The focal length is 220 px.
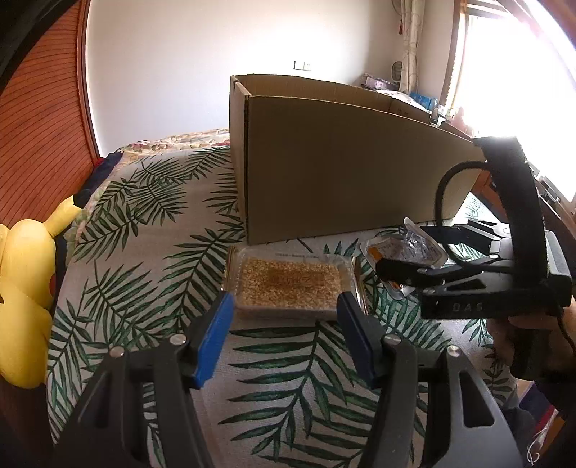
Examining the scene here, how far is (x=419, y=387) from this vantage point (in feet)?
0.357

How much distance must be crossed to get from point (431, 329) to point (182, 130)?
210.7cm

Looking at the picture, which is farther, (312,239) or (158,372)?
(312,239)

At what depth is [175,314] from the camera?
13.6 centimetres

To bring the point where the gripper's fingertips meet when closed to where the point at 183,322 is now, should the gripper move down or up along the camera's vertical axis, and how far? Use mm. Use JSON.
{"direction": "down", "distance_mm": 22}

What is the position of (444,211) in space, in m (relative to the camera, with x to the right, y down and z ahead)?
(0.211, -0.038, 0.240)

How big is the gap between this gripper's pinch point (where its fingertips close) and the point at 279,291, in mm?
10

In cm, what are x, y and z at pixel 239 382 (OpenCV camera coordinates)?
(-2.8, 8.6, 11.1)

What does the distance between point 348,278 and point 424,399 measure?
4.41 inches

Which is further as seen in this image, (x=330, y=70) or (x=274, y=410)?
(x=330, y=70)

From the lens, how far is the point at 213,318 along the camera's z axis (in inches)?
3.53

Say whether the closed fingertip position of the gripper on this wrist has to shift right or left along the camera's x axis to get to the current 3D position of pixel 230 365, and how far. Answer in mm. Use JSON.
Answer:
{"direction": "left", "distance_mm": 34}

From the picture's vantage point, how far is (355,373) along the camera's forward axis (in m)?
0.120

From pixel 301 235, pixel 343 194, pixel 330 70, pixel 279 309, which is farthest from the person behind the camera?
pixel 330 70

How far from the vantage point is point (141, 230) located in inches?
7.44

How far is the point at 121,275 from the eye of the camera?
0.150m

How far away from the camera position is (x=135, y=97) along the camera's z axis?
1.247 meters

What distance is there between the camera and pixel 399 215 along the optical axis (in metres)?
0.216

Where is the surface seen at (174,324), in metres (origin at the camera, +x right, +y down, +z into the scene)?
(-0.077, 0.059, 0.130)

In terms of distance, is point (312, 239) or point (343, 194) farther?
point (312, 239)

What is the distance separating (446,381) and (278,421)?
0.309ft

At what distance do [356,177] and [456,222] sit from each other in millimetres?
227

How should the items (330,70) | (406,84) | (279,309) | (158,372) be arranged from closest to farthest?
(158,372)
(279,309)
(406,84)
(330,70)

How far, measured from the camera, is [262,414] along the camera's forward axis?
0.319 feet

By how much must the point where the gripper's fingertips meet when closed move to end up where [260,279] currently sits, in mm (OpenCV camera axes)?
(-17, -8, 13)

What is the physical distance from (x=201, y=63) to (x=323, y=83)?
5.559 ft

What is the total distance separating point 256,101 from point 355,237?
0.156m
